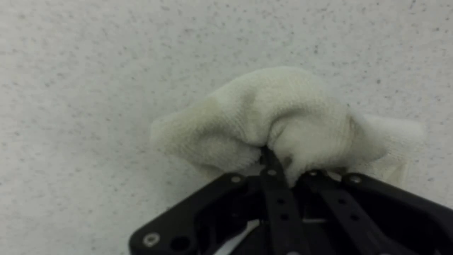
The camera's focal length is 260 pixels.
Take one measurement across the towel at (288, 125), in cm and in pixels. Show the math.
Real size ≈ 16.6 cm
Endpoints: (169, 114), (423, 139)
Size in the image = √((423 - 169)² + (139 - 114)²) = 255 px
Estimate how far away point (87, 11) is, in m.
0.133
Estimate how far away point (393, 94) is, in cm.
17.1
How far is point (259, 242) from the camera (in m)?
0.086
